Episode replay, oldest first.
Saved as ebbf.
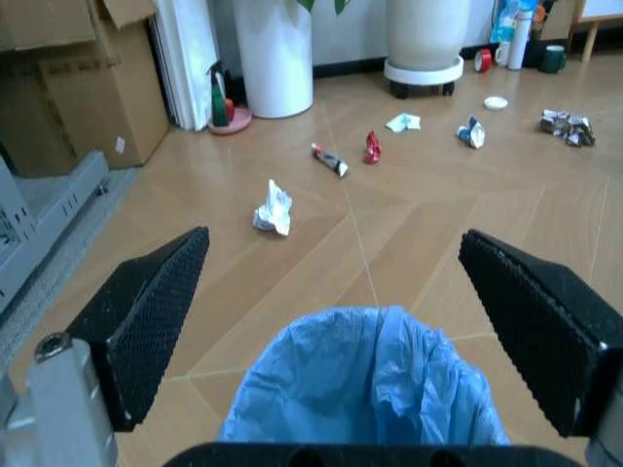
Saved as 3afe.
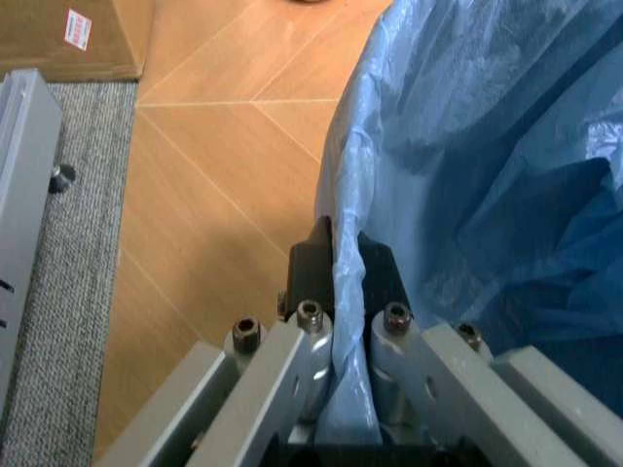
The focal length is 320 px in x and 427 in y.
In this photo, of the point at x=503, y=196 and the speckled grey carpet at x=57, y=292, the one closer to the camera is the point at x=503, y=196.
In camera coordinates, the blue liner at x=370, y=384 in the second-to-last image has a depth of 371 millimeters.
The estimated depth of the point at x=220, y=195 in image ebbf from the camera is 1108 millimeters.
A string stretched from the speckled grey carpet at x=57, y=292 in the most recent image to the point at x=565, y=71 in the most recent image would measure 545 millimeters.
